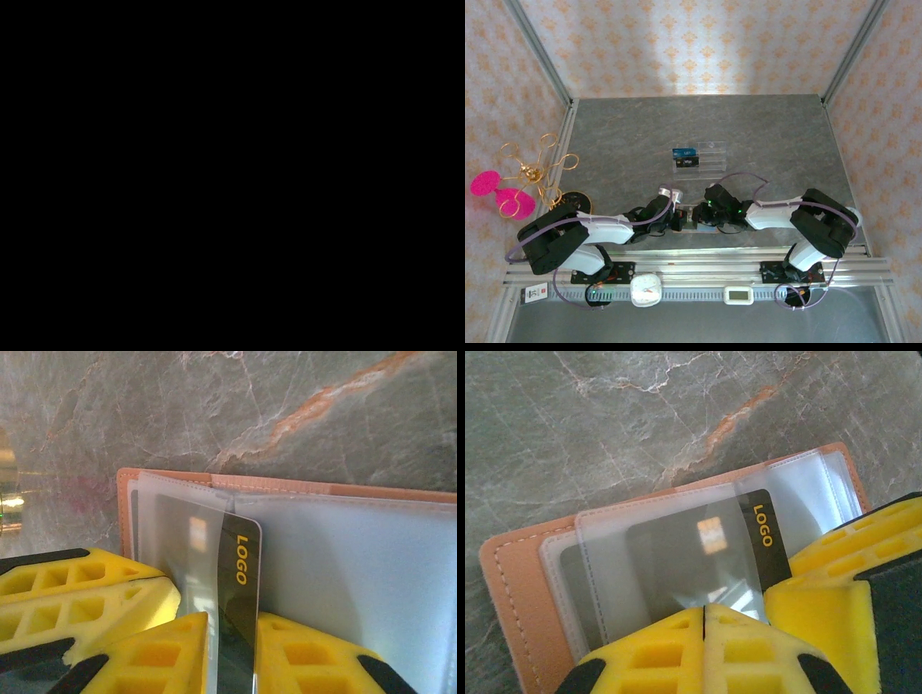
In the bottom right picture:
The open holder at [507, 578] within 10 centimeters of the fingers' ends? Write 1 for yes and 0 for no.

1

